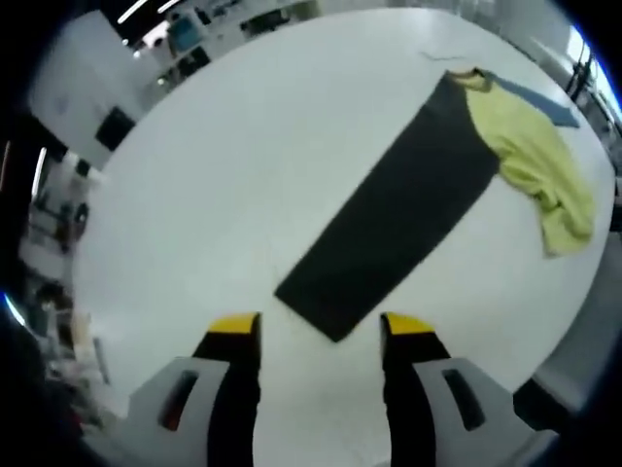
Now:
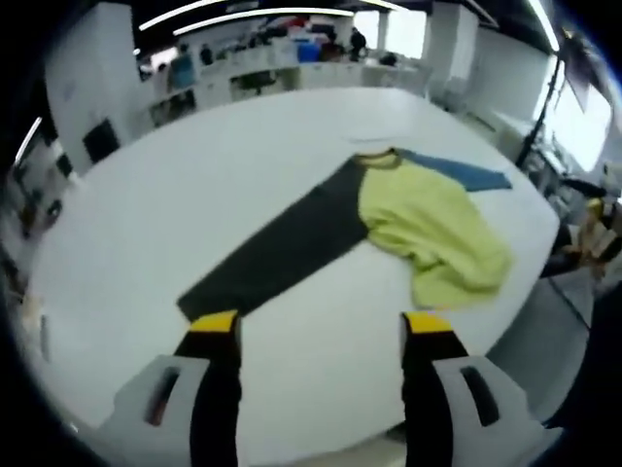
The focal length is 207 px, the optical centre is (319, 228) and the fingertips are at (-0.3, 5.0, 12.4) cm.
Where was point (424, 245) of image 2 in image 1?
[546, 183]
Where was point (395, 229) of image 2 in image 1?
[518, 162]
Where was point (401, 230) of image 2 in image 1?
[523, 163]
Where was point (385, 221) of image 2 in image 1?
[509, 151]
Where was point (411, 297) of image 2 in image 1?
[542, 242]
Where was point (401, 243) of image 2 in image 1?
[529, 179]
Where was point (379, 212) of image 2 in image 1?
[501, 140]
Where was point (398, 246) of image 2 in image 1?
[527, 183]
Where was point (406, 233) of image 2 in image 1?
[528, 168]
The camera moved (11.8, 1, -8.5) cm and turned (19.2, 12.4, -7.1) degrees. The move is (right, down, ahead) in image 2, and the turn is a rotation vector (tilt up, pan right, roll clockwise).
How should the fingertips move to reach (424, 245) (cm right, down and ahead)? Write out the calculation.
Same point in image 1: (546, 183)
Lens distortion: too large to triangulate
Depth by eye ≈ 30.4 cm
Right of the camera ≈ 17.0 cm
Down from the camera ≈ 2.8 cm
Offset = (right, down, depth) - fingertips = (17.0, 2.8, 30.4) - (-0.3, 5.0, 12.4) = (17.3, -2.2, 18.0) cm
Would the fingertips close on that exact spot? no
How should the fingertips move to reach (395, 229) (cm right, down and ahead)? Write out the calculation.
Same point in image 1: (518, 162)
Lens distortion: too large to triangulate
Depth by eye ≈ 33.1 cm
Right of the camera ≈ 12.7 cm
Down from the camera ≈ 0.1 cm
Offset = (right, down, depth) - fingertips = (12.7, 0.1, 33.1) - (-0.3, 5.0, 12.4) = (13.0, -4.9, 20.7) cm
Would the fingertips close on that exact spot? no
